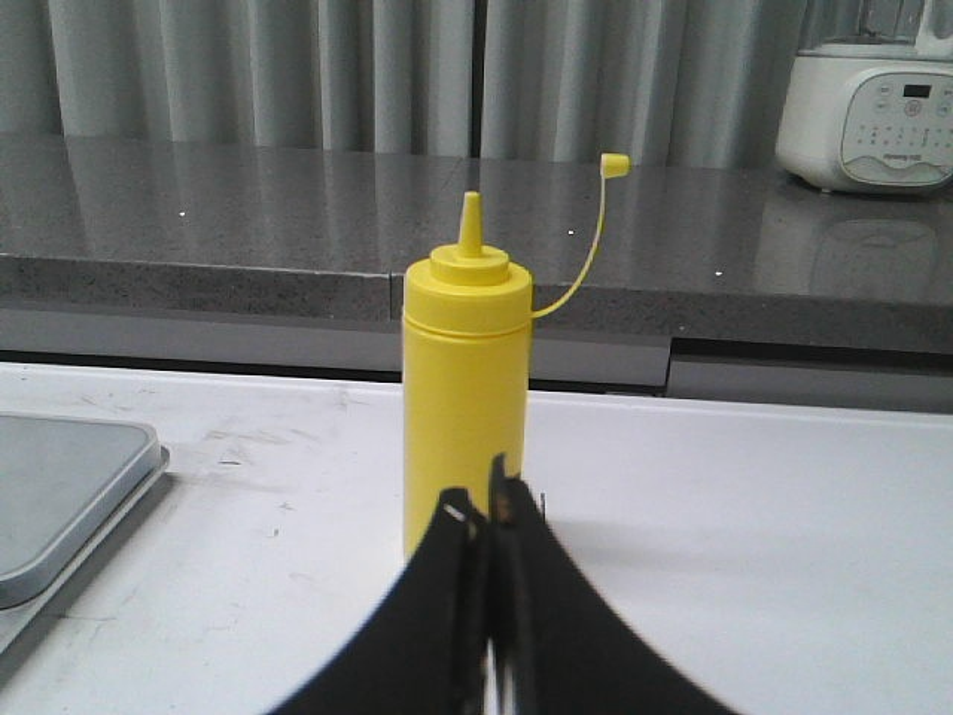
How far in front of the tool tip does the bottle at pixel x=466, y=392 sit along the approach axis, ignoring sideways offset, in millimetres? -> 208 mm
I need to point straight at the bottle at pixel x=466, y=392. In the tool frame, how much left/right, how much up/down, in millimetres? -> left by 7 mm, down by 69 mm
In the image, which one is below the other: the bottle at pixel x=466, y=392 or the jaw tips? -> the jaw tips
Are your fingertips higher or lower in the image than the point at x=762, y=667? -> higher
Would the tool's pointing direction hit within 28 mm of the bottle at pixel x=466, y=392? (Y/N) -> N
